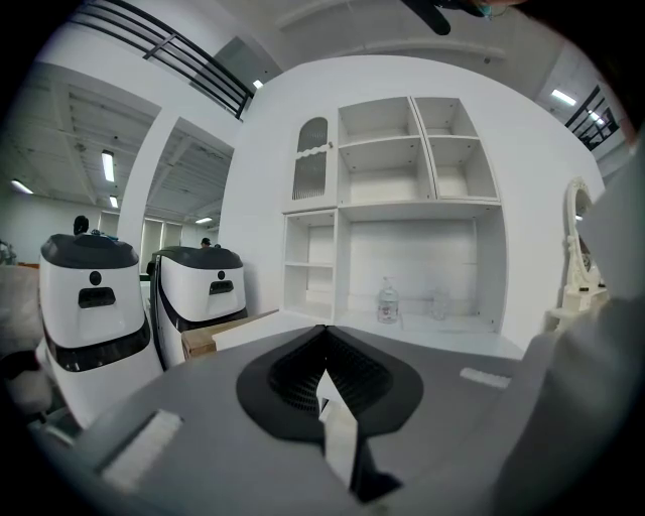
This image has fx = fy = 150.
Give me the range from the camera to the point at [245, 281].
A: 44.9 inches
B: 20.7 inches
-> A
Estimate depth: the point at [431, 312].
A: 60.0 inches
B: 37.7 inches
C: 23.7 inches
-> C
How far does the point at [199, 227] lie from the point of view of this shot?
A: 45.2 inches
B: 90.1 inches
C: 179.4 inches
-> C
